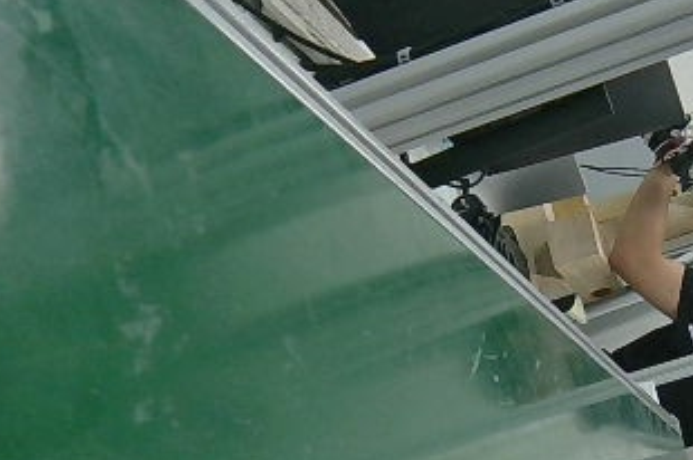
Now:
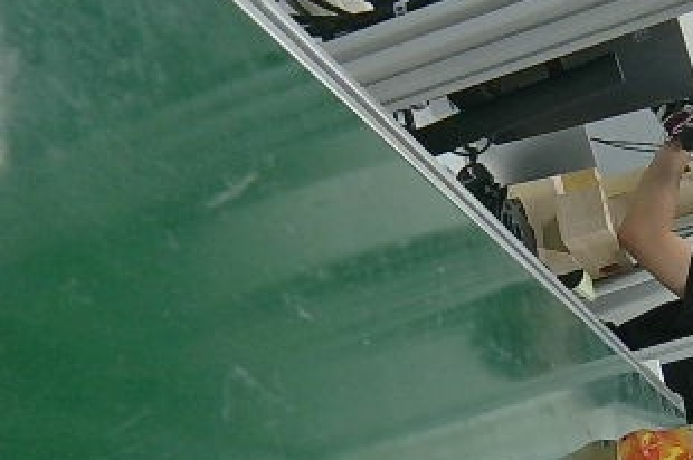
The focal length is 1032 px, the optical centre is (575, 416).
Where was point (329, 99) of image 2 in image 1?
[348, 153]
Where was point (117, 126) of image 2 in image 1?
[173, 196]
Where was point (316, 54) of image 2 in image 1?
[335, 111]
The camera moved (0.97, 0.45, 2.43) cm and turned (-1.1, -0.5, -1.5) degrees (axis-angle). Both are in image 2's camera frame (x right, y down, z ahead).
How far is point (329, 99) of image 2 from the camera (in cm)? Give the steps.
In image 1: (348, 153)
Lens distortion: small
Corrected for the turn = (348, 153) rotated by (1.1, 0.5, 1.5) degrees = (364, 127)
Parallax in x = 364 - 329 = 35 px
Pixels from centre = 364 - 575 = -211 px
Depth = (focal length · move right - pixels from centre · move ahead) / parallax = (1032 · 0.97 - (-211) · 2.43) / 35 = (1001.04 - (-512.73)) / 35 = 1513.77 / 35 = 43.3 cm
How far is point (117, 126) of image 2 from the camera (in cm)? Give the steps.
In image 1: (173, 196)
Lens distortion: small
Corrected for the turn = (173, 196) rotated by (1.1, 0.5, 1.5) degrees = (188, 166)
Parallax in x = 188 - 117 = 71 px
Pixels from centre = 188 - 575 = -387 px
Depth = (focal length · move right - pixels from centre · move ahead) / parallax = (1032 · 0.97 - (-387) · 2.43) / 71 = (1001.04 - (-940.41)) / 71 = 1941.45 / 71 = 27.3 cm
